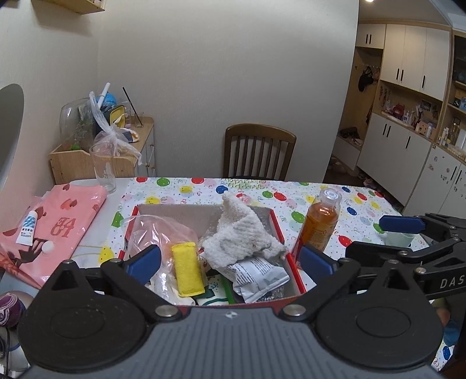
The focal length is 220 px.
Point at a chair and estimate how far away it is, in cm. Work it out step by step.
Location: (259, 152)
Edges: (223, 149), (292, 154)
Span in the image = sqrt((292 - 223)^2 + (154 - 149)^2) = 69 px
Real span ≈ 44.3 cm
Depth = focal length * real span / span in the image = 220 * 44.3 / 69 = 141.2 cm
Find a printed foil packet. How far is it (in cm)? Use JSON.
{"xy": [258, 275], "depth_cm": 30.3}
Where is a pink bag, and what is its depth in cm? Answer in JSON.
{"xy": [58, 222], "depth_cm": 44.4}
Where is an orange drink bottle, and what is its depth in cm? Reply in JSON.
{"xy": [319, 224], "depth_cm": 38.5}
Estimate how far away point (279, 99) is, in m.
1.254
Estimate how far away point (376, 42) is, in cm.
183.3
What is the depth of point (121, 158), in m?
0.659
